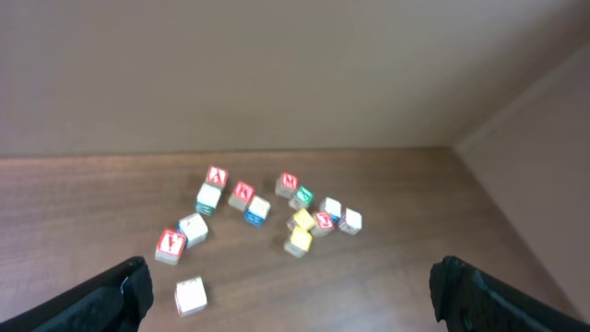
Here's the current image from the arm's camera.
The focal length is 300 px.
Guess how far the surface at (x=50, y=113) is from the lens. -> 36.8 cm.
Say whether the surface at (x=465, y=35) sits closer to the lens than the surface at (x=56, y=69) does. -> No.
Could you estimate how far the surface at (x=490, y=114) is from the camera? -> 83.9 cm.
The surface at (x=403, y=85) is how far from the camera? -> 58.2 cm.
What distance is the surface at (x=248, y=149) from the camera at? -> 58.2 cm.
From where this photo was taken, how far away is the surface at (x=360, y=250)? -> 54.9 cm.
